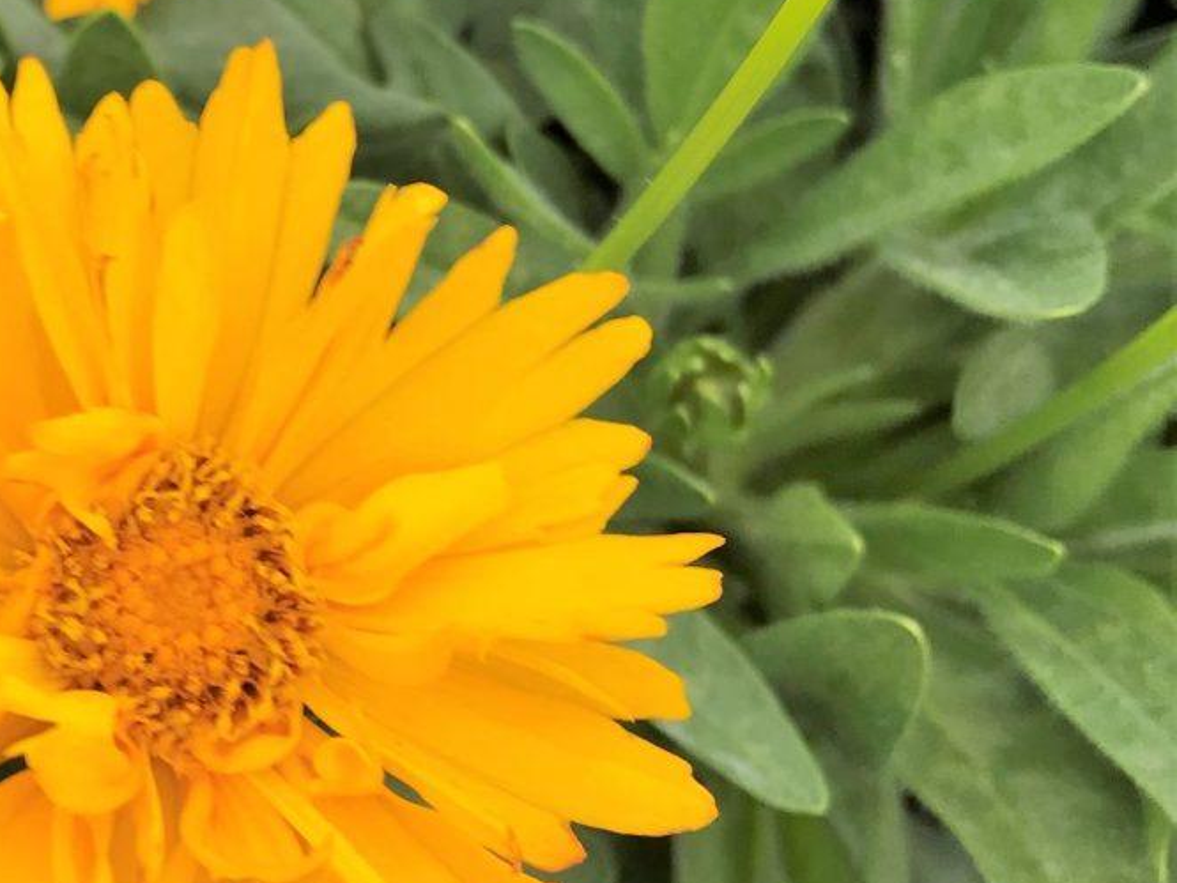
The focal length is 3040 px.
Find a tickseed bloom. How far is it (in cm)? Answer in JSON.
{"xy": [172, 627], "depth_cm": 15.1}
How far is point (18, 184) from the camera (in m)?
0.144
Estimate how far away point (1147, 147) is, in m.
0.179
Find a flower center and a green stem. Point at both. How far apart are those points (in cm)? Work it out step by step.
Flower center: at (183, 607), depth ≈ 15.2 cm
Green stem: at (753, 73), depth ≈ 14.2 cm
Difference across the image ≈ 3.7 cm
Depth difference = 15.2 − 14.2 = 1.0 cm
Distance = √(difference across the image² + depth difference²) = √(3.7² + 1.0²) = 3.8 cm
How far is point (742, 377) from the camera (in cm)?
17.4
